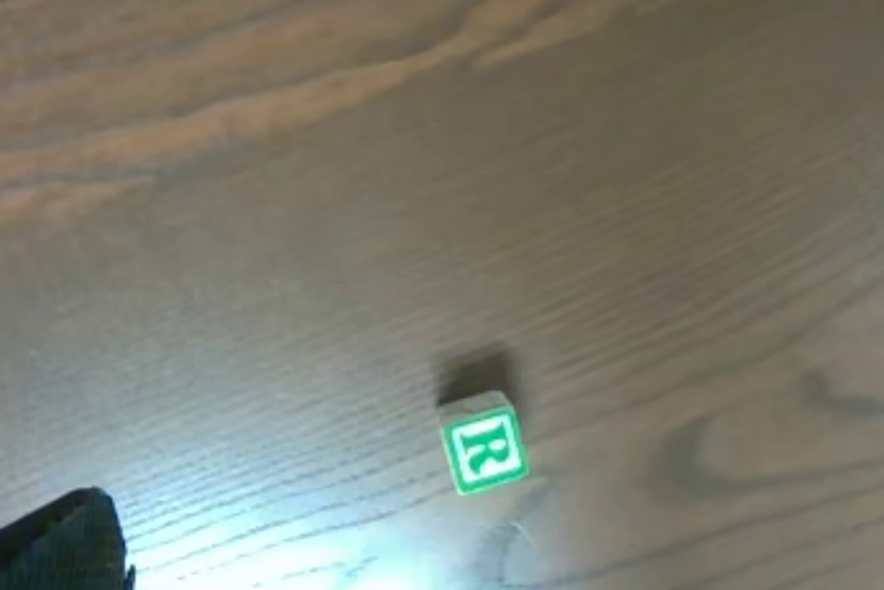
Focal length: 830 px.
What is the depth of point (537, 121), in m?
0.359
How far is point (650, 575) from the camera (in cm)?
37.9
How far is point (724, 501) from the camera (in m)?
0.383
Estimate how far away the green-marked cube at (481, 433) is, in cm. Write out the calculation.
Physical size ≈ 3.5 cm
Edge pixels: (474, 403), (495, 487)
Apparent size = √((495 - 474)² + (487 - 403)²) = 87 px
Distance from the camera = focal length × physical size / apparent size = 830 × 3.5 / 87 = 33.4 cm
